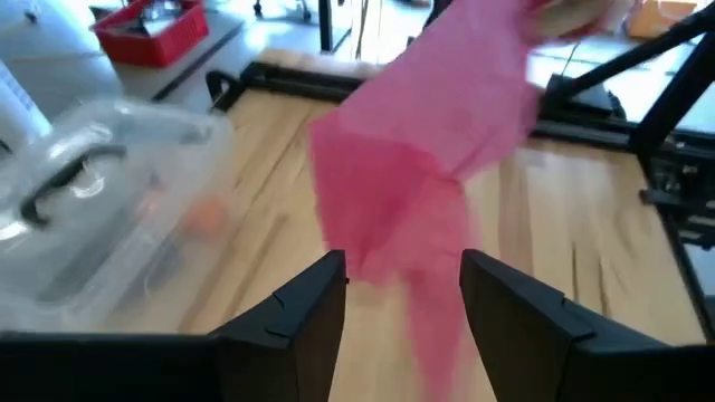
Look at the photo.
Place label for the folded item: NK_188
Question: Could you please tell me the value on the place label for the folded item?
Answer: The value on the place label is NK_188.

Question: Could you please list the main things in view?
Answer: There is a pink cloth-like item, a wooden tabletop, a clear plastic container, a red basket, black frame parts and black gripper fingers.

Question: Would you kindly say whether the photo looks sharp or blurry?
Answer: The photo looks blurry, with noticeable motion blur in places.

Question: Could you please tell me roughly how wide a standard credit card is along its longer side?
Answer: A standard credit card is about 8.6 centimetres along its longer side.

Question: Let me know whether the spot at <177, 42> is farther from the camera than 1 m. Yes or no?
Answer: Yes.

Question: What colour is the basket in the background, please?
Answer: Red

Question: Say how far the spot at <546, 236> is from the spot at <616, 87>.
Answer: About 0.423 m.

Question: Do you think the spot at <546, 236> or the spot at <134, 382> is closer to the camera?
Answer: The spot at <134, 382>.

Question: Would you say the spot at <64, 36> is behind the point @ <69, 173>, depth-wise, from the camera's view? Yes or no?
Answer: Yes.

